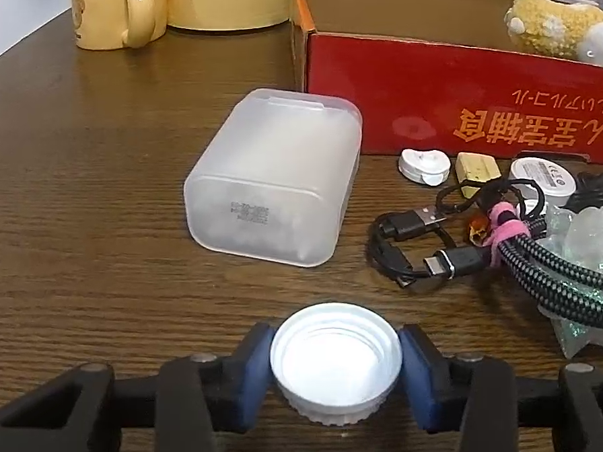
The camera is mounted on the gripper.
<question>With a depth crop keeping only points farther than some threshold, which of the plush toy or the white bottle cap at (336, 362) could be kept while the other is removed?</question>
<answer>the plush toy</answer>
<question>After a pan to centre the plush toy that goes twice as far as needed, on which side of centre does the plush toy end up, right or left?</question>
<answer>left</answer>
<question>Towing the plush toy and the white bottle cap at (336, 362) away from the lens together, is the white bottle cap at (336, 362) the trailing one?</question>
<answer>yes</answer>
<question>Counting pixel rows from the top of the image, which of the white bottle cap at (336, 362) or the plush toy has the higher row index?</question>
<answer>the white bottle cap</answer>
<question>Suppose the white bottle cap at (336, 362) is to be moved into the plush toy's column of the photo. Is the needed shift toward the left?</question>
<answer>no</answer>
